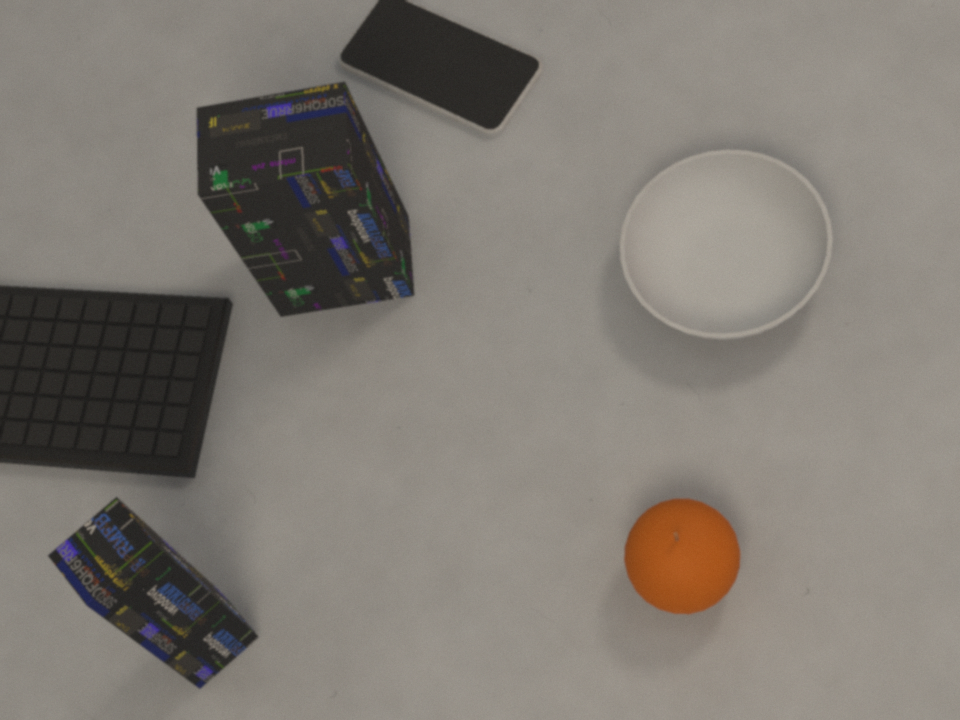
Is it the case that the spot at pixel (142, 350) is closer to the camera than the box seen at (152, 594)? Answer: No.
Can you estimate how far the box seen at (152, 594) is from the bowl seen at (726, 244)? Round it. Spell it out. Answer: Forty-five centimetres.
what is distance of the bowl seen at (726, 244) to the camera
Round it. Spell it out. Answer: One hundred twenty-two centimetres.
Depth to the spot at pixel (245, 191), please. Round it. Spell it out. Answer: One hundred eleven centimetres.
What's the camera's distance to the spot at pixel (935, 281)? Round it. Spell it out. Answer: One hundred nineteen centimetres.
